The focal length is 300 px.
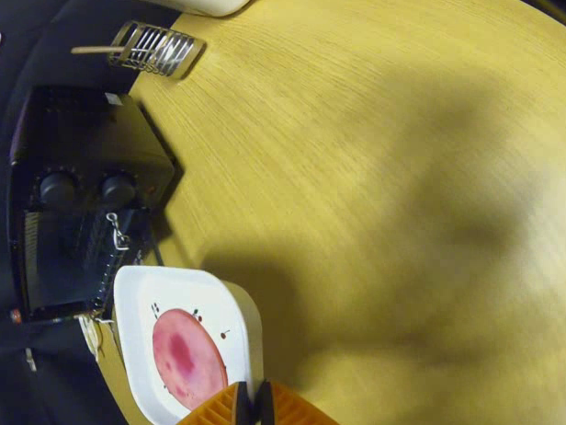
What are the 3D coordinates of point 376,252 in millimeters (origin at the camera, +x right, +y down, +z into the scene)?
(67, 31, 206)

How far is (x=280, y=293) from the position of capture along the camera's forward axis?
0.836 ft

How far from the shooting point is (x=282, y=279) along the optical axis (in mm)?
254

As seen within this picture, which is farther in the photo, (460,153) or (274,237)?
(274,237)

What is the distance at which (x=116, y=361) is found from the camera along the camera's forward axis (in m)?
0.538

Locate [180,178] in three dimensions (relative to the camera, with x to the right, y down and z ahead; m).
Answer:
(-0.121, -0.050, 0.347)

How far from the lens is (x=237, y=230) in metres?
0.289

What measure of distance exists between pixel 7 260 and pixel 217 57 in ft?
2.770

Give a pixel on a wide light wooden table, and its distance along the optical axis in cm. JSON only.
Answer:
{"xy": [414, 197], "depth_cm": 19.1}

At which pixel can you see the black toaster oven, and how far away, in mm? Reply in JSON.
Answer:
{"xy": [79, 188], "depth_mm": 238}

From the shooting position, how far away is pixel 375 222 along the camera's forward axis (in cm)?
20.8

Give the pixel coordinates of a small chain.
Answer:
(117, 230)

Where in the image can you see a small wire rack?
(157, 48)

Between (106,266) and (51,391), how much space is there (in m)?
0.884

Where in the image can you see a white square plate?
(139, 307)

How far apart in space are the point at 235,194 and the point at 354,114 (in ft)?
0.464

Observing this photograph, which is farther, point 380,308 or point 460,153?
point 380,308

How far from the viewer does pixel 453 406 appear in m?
0.151

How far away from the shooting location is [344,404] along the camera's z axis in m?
0.205

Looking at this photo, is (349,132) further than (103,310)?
No

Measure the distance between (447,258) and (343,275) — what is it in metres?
0.081

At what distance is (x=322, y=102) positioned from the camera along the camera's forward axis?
0.237m
